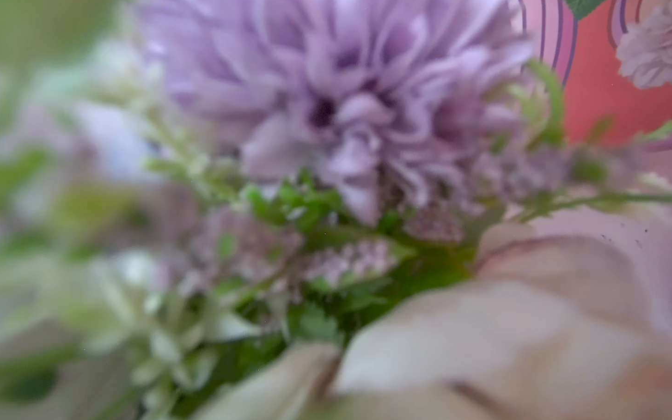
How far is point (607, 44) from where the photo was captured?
39.2 cm

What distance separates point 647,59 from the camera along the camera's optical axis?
0.139m

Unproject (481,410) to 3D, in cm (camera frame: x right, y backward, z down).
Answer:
(2.6, -5.5, 3.4)

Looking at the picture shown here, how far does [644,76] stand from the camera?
0.143 metres

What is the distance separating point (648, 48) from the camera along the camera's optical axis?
0.137 metres

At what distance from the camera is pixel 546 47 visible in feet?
1.385

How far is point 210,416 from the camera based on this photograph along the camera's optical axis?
65mm

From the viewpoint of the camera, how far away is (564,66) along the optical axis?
426 mm

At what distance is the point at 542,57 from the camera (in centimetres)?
43.0

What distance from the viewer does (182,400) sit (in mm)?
78

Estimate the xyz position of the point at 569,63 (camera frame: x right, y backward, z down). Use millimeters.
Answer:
(333, -422, -195)
